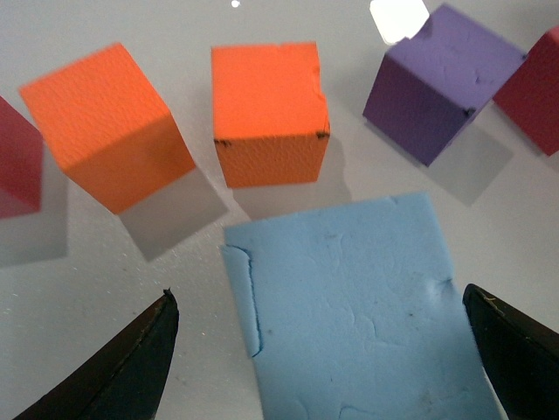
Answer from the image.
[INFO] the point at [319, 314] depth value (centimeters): 8.5
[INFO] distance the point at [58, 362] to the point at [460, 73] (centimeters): 27.1
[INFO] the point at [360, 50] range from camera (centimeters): 26.8
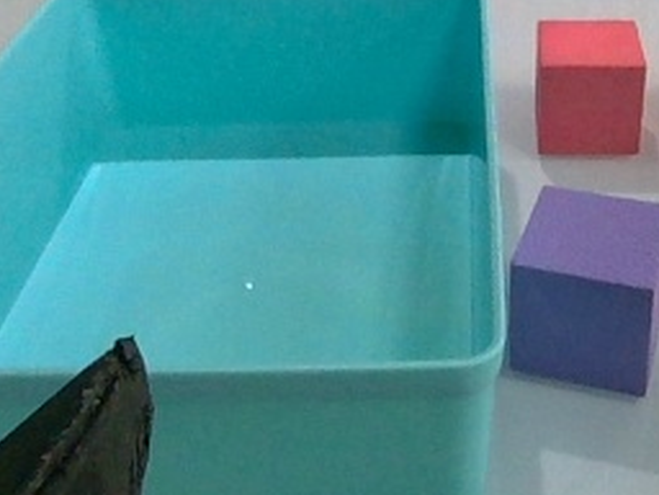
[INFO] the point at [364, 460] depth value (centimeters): 34.2
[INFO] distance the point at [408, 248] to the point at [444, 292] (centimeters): 4.0
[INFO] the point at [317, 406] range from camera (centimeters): 32.5
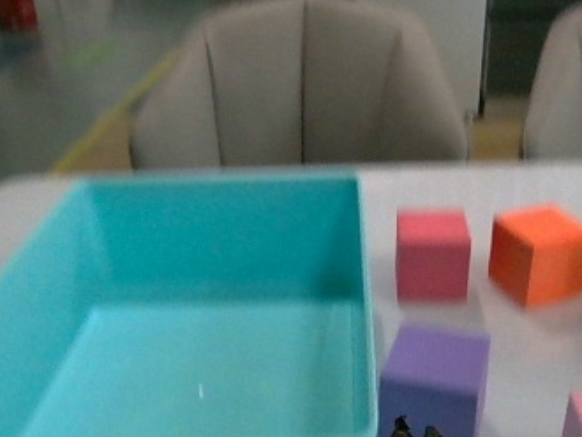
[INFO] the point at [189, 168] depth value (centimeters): 106.4
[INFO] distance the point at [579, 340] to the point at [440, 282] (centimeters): 11.9
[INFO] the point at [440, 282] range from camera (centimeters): 57.9
